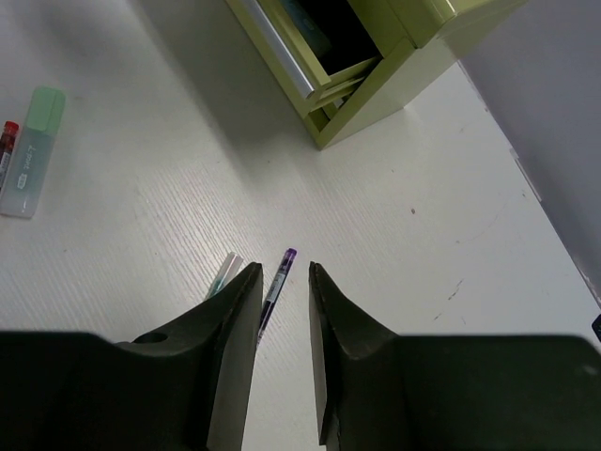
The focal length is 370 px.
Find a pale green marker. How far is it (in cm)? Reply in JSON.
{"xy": [23, 183], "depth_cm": 29.6}
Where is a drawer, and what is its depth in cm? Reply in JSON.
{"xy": [312, 79], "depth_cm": 27.0}
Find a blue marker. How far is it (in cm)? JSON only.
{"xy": [274, 291], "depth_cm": 36.0}
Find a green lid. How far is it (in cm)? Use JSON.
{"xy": [47, 107], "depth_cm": 31.4}
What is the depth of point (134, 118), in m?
0.354
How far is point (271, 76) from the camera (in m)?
0.423
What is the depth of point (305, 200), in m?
0.400
